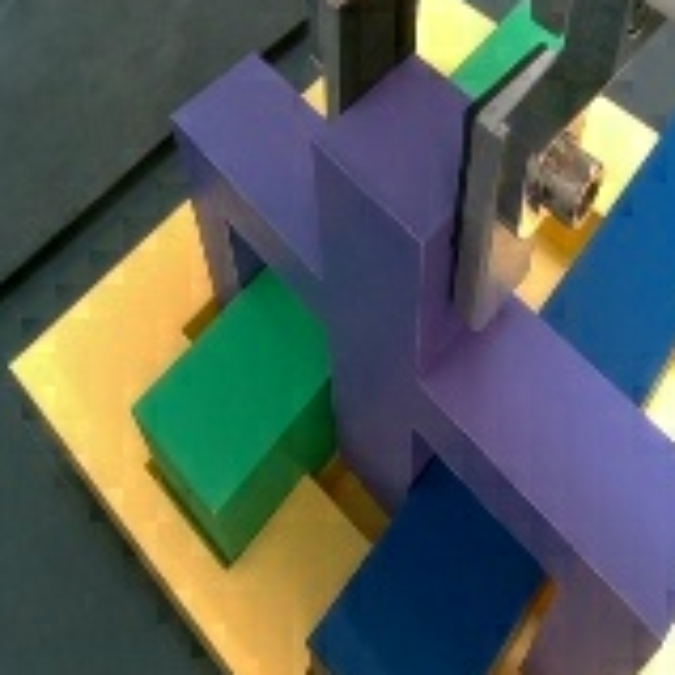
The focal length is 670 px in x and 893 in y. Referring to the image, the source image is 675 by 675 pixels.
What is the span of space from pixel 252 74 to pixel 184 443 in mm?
83

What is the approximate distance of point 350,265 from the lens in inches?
5.77

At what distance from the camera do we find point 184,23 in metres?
0.35

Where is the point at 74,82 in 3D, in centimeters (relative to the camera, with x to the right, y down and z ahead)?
(-12.5, -9.1, 32.6)

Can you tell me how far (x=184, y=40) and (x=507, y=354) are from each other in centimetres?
26.2

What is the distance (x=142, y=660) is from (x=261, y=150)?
0.479ft

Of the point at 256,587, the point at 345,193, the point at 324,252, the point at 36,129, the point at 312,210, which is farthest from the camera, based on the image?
the point at 36,129

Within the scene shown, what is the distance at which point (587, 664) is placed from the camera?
15.0 centimetres

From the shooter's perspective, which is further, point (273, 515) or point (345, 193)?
point (273, 515)

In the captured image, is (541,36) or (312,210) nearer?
(312,210)

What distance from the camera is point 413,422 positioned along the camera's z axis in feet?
0.53

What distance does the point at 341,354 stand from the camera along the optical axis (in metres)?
0.17

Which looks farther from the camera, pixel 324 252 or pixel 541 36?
pixel 541 36

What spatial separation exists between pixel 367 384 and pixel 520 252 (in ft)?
0.18

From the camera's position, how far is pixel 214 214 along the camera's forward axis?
0.657 feet

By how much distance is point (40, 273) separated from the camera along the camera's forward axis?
324 millimetres

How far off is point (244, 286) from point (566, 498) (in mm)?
120

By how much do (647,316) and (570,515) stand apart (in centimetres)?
8.8

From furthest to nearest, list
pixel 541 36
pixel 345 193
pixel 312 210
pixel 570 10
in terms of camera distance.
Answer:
pixel 541 36, pixel 312 210, pixel 345 193, pixel 570 10

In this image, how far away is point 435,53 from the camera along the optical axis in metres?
0.30

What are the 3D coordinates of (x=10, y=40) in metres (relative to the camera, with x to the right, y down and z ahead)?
(-0.148, -0.101, 0.312)

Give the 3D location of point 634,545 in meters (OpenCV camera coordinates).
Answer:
(0.060, 0.031, 0.129)

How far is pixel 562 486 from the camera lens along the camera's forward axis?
0.443ft
